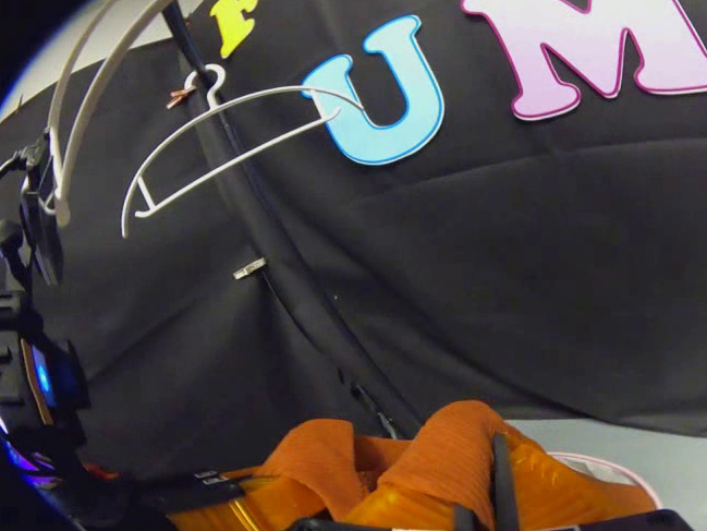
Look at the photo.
In this picture, how far from the camera is point (x=706, y=424)?
1: 33.9 centimetres
2: 17.4 centimetres
=> 1
In this picture, how far from the camera is point (x=433, y=29)?
1: 44.1 centimetres
2: 22.0 centimetres
=> 1
Where along the depth axis is point (x=506, y=69), counting from the camera?
1: 40.6 centimetres
2: 24.4 centimetres
=> 1
How far into the scene is point (x=205, y=265), counting from the camera?
1: 60.1 centimetres
2: 96.7 centimetres
3: 155.4 centimetres
4: 37.4 centimetres
=> 2
the depth at point (x=366, y=375)?
1: 260.3 centimetres
2: 70.0 centimetres
3: 168.1 centimetres
4: 108.5 centimetres
=> 4
Distance, point (x=706, y=424) to point (x=501, y=217)?
1: 45.4 centimetres
2: 65.0 centimetres
3: 93.1 centimetres
4: 31.7 centimetres
=> 2
Is point (x=348, y=160) more remote from the camera than point (x=501, y=217)?
1: Yes
2: No
=> 1
